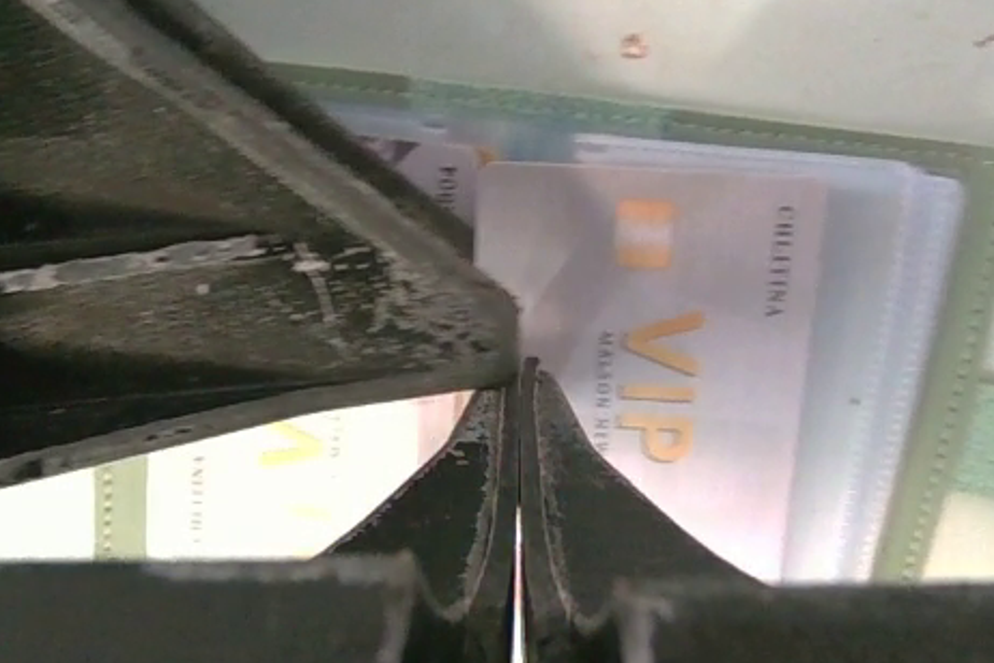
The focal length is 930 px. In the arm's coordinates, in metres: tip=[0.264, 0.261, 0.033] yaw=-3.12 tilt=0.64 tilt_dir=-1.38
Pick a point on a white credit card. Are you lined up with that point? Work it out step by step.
White credit card: at (657, 261)
Spot straight below the gripper: (533, 346)
Error right in the picture ≈ 0.021 m
Error up in the picture ≈ 0.017 m
Picture right, in the arm's axes = (cos(yaw), sin(yaw)) = (cos(-3.12), sin(-3.12)) = (-1.000, -0.022)
Picture up, in the arm's axes = (-sin(yaw), cos(yaw)) = (0.022, -1.000)
Move = error right × picture right + error up × picture up = 0.021 × (-1.000, -0.022) + 0.017 × (0.022, -1.000) = (-0.021, -0.017) m
Target = tip + move = (0.264, 0.261) + (-0.021, -0.017) = (0.243, 0.244) m
Length of the move = √((-0.021)² + (-0.017)²) = 0.027 m
Lined up (within 0.02 m)? 0.027 ≥ 0.02, so no
